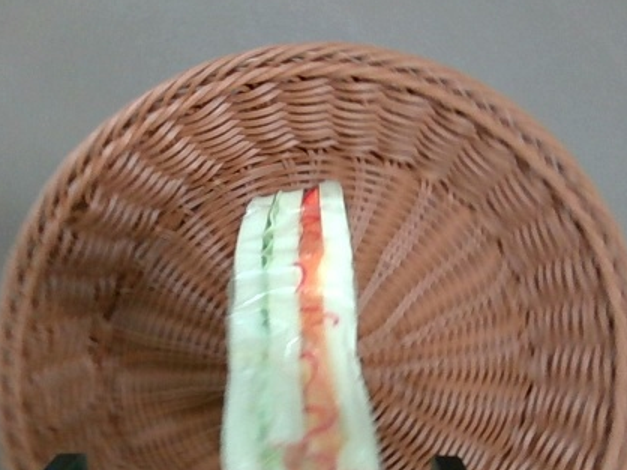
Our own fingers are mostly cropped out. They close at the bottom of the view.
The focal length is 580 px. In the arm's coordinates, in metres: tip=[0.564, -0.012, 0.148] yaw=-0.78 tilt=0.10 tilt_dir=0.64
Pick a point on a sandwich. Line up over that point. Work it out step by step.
Sandwich: pixel (296, 353)
Where the gripper would land: (267, 436)
Offset right in the image ≈ 0.009 m
Offset up in the image ≈ 0.023 m
Image right, in the arm's axes = (cos(yaw), sin(yaw)) = (cos(-0.78), sin(-0.78)) = (0.711, -0.703)
Image up, in the arm's axes = (-sin(yaw), cos(yaw)) = (0.703, 0.711)
Move = offset right · image right + offset up · image up = 0.009 · (0.711, -0.703) + 0.023 · (0.703, 0.711) = (0.023, 0.010) m
New position = tip + move = (0.564, -0.012) + (0.023, 0.010) = (0.587, -0.002) m
Distance to move = √(0.023² + 0.010²) = 0.025 m
Lined up before the move (within 0.02 m)? 0.025 ≥ 0.02, so no
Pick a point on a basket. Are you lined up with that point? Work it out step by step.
Basket: pixel (498, 287)
Where the gripper would land: (267, 436)
Offset right in the image ≈ 0.113 m
Offset up in the image ≈ 0.037 m
Image right, in the arm's axes = (cos(yaw), sin(yaw)) = (cos(-0.78), sin(-0.78)) = (0.711, -0.703)
Image up, in the arm's axes = (-sin(yaw), cos(yaw)) = (0.703, 0.711)
Move = offset right · image right + offset up · image up = 0.113 · (0.711, -0.703) + 0.037 · (0.703, 0.711) = (0.106, -0.053) m
New position = tip + move = (0.564, -0.012) + (0.106, -0.053) = (0.670, -0.065) m
Distance to move = √(0.106² + (-0.053)²) = 0.119 m
Lined up (within 0.02 m)? 0.119 ≥ 0.02, so no
